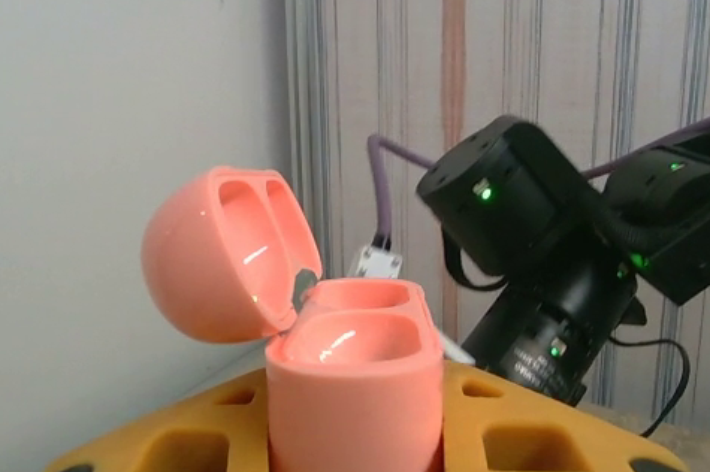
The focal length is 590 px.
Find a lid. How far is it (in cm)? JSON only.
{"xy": [227, 244], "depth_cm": 6.3}
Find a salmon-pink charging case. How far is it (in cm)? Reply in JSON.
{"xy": [353, 333], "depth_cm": 7.0}
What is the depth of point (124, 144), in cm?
75.1
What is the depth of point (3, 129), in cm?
62.0
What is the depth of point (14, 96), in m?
0.625
